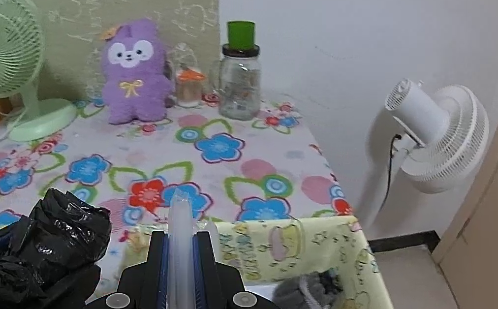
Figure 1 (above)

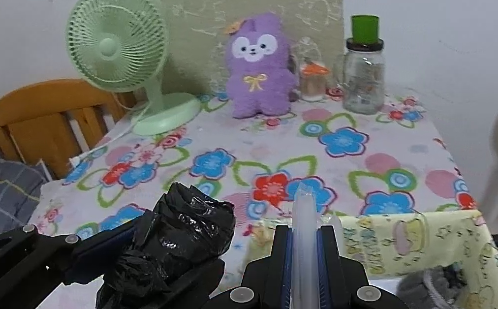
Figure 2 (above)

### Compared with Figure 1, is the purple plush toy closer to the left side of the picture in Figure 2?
No

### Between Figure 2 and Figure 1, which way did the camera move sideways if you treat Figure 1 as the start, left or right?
Left

